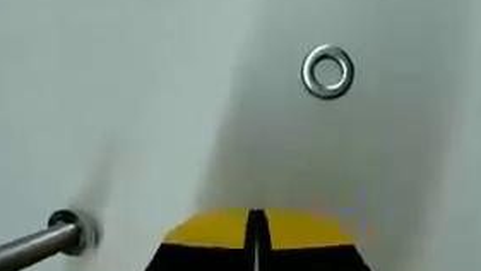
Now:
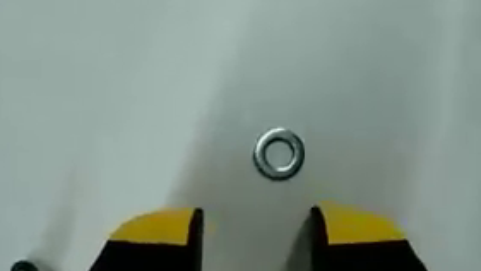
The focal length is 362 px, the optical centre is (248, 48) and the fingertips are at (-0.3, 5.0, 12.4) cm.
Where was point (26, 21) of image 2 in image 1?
out of view
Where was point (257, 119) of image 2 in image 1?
[302, 38]
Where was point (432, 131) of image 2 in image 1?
[475, 45]
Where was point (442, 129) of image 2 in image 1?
out of view
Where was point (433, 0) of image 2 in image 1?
out of view
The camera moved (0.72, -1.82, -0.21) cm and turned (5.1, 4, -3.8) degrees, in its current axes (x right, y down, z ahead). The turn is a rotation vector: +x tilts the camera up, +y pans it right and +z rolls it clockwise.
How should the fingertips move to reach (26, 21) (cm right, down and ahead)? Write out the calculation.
In image 1: out of view, so can't triangulate
Depth by eye ≈ 14.9 cm
Right of the camera ≈ -10.6 cm
Down from the camera ≈ -1.3 cm
Offset = (right, down, depth) − fingertips = (-10.6, -1.3, 14.9) − (-0.3, 5.0, 12.4) = (-10.3, -6.3, 2.5) cm
If I closed now, would that point be between the fingertips? no
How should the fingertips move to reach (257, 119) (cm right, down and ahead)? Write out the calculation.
In image 1: (302, 38)
Lens distortion: small
With the camera's turn undone = (302, 38) rotated by (-5.1, -4, 3.8) degrees = (276, 73)
Disparity in y = 73 − 119 = -46 px
Pixels from centre = 73 − 48 = 25 px
Depth = (focal length × move down − pixels from centre × move ahead) ÷ disparity = (362 × (-1.82) − 25 × (-0.21)) ÷ (-46) = (-658.84 − (-5.25)) ÷ (-46) = -653.59 ÷ (-46) = 14.2 cm
Right of the camera = (x − centre x) × depth ÷ focal length = (257 − 248) × 14.2 ÷ 362 = 0.4 cm
Down from the camera = (y − centre y) × depth ÷ focal length = (119 − 48) × 14.2 ÷ 362 = 2.8 cm
Offset = (right, down, depth) − fingertips = (0.4, 2.8, 14.2) − (-0.3, 5.0, 12.4) = (0.7, -2.2, 1.8) cm
If I closed now, would that point be between the fingertips? no
